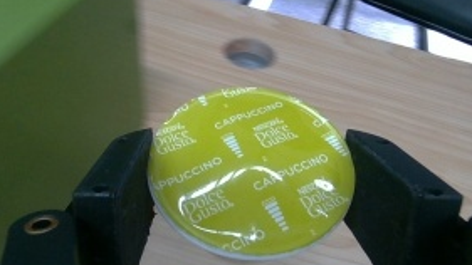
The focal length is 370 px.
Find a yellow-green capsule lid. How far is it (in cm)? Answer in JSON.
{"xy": [251, 170], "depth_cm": 8.2}
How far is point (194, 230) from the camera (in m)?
0.08
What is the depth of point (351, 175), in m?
0.09
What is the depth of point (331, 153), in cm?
8.6
